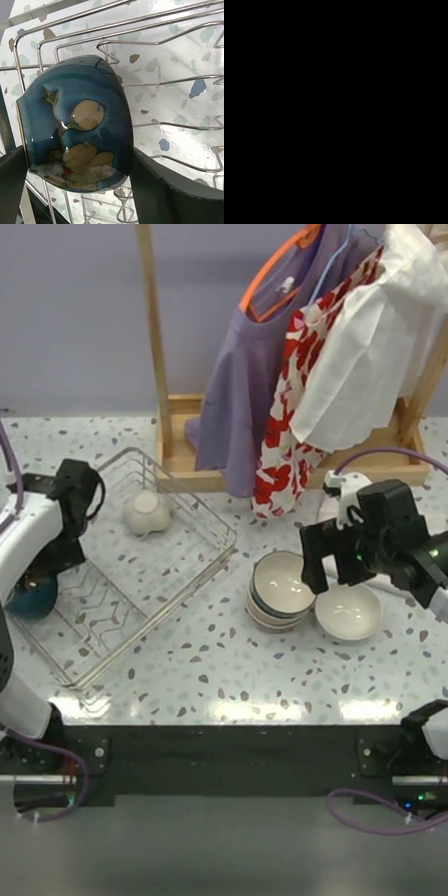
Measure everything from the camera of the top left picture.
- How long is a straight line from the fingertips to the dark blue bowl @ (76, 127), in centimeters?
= 4.0
